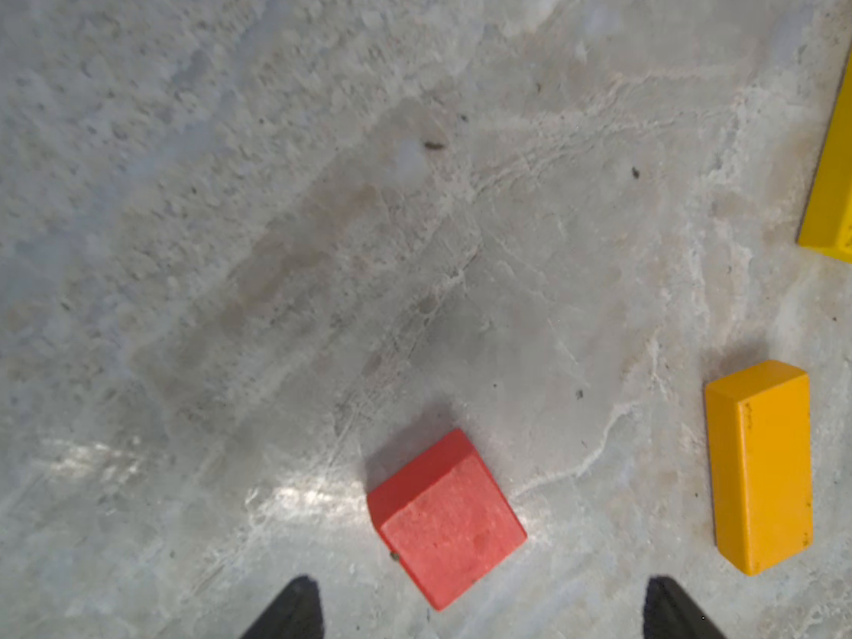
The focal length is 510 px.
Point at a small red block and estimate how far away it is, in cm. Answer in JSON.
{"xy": [443, 515], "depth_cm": 12.6}
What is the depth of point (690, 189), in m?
0.15
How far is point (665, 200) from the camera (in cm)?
14.9
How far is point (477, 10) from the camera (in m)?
0.12
